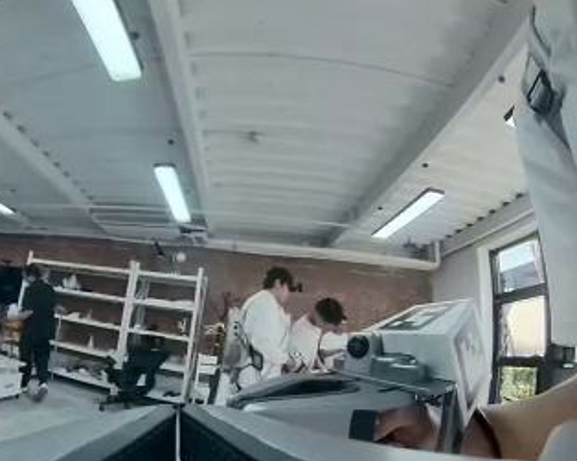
**What distance separates the spot at (x=2, y=392) from the camera? (Unit: centimetres) Round it. Don't use digits.**
one hundred fifty-six centimetres

**What distance separates the spot at (x=122, y=122) from the camera? (Unit: centimetres) Round it. Don't use digits.**
two hundred twenty-three centimetres

**What distance separates the spot at (x=107, y=259) from the camera? (Unit: centimetres) Round it. Don't use digits.**
three hundred seventy-eight centimetres

**What distance separates the spot at (x=280, y=241) from the camera? (Unit: centimetres) Round it. Don't use digits.**
four hundred seventy-five centimetres

**What distance separates the spot at (x=89, y=241) from the camera? (Unit: centimetres) Round it. Don't use digits.**
three hundred seventy-nine centimetres

**What distance separates the spot at (x=397, y=87) from the camera? (Unit: centimetres) Round it. Don't use digits.**
two hundred thirteen centimetres

